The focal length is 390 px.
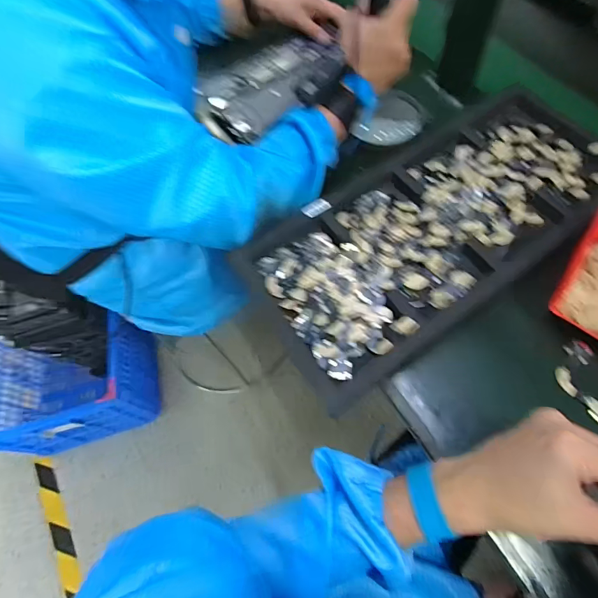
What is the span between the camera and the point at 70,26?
31.2 cm

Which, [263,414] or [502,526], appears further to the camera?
[263,414]

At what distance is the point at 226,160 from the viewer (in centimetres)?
42.2

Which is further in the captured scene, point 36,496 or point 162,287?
point 36,496

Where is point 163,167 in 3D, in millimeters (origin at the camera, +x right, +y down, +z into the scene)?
(-127, -126, 379)

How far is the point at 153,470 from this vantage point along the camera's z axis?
1.130 metres

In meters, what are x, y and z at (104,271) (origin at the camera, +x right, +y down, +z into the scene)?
(-0.271, -0.042, 0.584)

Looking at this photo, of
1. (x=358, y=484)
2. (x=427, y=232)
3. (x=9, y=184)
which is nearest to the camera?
(x=358, y=484)

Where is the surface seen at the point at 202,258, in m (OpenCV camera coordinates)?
(-0.139, -0.062, 0.591)

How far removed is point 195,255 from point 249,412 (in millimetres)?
648

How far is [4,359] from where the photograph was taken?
3.674ft

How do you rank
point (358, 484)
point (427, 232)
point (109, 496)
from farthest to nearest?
point (109, 496), point (427, 232), point (358, 484)

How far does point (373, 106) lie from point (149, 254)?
36.5cm

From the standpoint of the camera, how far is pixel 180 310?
27.84 inches

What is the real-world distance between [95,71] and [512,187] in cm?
47.3

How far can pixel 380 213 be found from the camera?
48.2 centimetres

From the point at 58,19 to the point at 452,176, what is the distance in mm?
432

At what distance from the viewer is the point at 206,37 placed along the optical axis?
2.201 ft

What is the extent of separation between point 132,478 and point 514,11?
1692 millimetres

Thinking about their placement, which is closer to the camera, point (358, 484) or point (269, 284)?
point (358, 484)

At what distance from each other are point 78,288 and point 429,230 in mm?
499

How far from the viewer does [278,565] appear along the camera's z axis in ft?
1.059

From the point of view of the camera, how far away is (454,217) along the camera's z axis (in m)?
0.468
